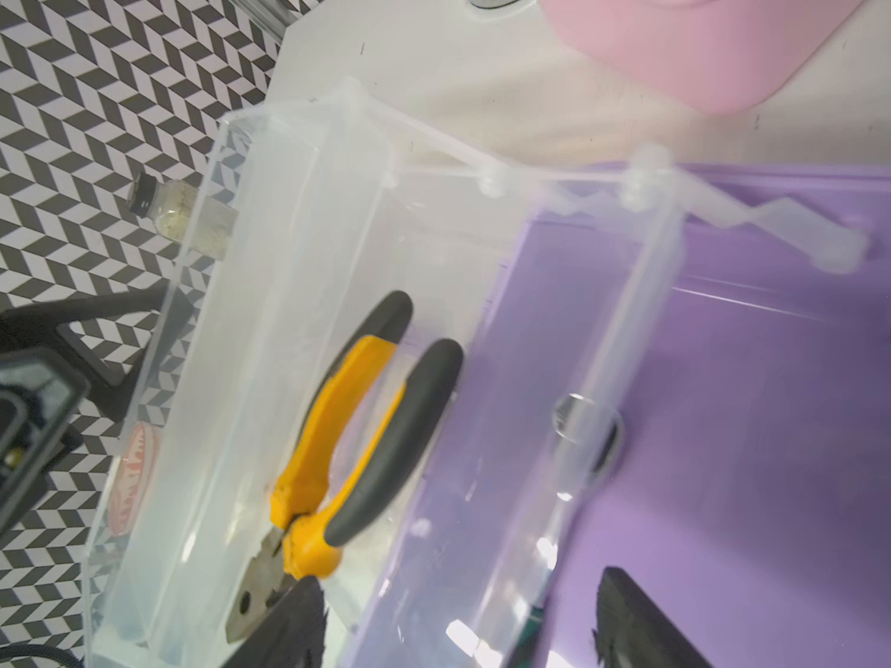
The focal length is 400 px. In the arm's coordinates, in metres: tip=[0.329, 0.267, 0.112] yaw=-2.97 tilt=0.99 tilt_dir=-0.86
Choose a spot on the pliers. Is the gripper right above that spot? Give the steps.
Pliers: at (301, 531)
Where the gripper would land: (576, 559)
Error right in the image: about -0.067 m
Error up in the image: about 0.011 m
Image right, in the arm's axes = (cos(yaw), sin(yaw)) = (cos(-2.97), sin(-2.97)) = (-0.985, -0.171)
Image up, in the arm's axes = (-sin(yaw), cos(yaw)) = (0.171, -0.985)
Move = error right * image right + error up * image up = -0.067 * (-0.985, -0.171) + 0.011 * (0.171, -0.985) = (0.068, 0.001) m
Target = tip + move = (0.329, 0.267) + (0.068, 0.001) = (0.397, 0.268) m
Distance to move = sqrt(0.068^2 + 0.001^2) = 0.068 m
Lined up (within 0.02 m)? 0.068 >= 0.02, so no
